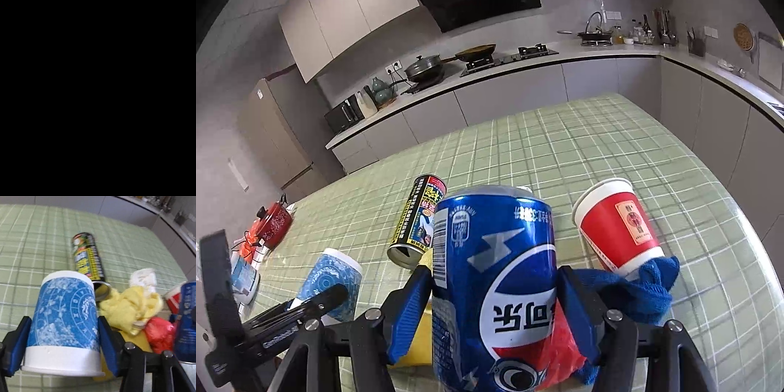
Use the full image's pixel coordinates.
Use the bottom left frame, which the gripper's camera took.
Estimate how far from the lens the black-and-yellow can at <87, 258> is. 21.9 cm
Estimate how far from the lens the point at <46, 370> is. 6.9 cm
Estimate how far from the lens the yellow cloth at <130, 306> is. 19.5 cm
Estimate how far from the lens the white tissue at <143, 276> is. 27.8 cm
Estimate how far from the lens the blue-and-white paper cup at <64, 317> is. 9.1 cm
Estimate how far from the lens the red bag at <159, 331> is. 20.6 cm
